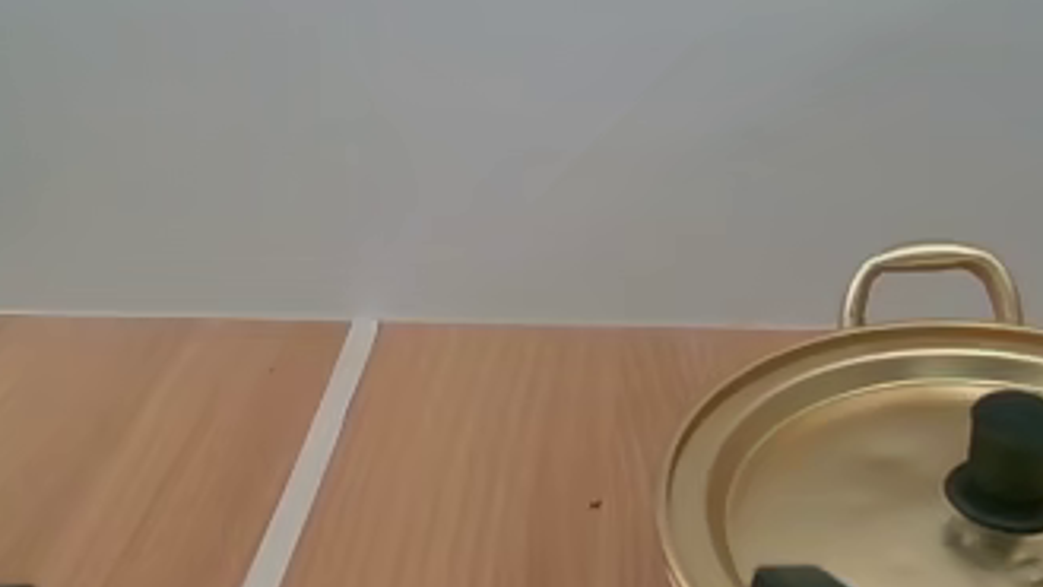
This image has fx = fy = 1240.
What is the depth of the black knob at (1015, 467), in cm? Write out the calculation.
True span ≈ 3.2 cm
Endpoints: (994, 527), (1040, 399)
Span in pixels = sqrt((1040 - 994)^2 + (527 - 399)^2) = 136 px
Depth = focal length * true span / span in pixels = 1240 * 3.2 / 136 = 29.2 cm
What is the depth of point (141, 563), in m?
0.41
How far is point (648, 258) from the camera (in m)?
0.50
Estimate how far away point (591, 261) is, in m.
0.51
